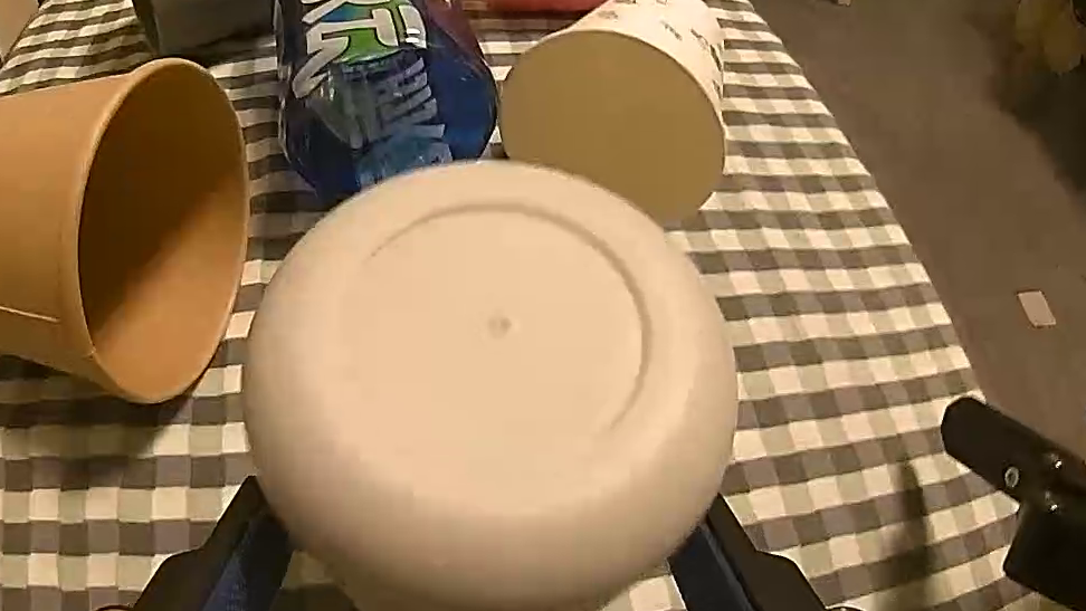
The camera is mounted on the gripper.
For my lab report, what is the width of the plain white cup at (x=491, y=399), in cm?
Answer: Around 6.6cm
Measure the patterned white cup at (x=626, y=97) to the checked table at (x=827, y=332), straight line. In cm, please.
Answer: Around 10.3cm
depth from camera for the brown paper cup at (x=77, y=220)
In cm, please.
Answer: Around 12.5cm
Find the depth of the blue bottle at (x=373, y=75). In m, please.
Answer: Around 0.179m
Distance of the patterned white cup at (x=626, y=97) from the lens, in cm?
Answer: Around 19.1cm
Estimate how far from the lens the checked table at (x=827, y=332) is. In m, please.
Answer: Around 0.210m
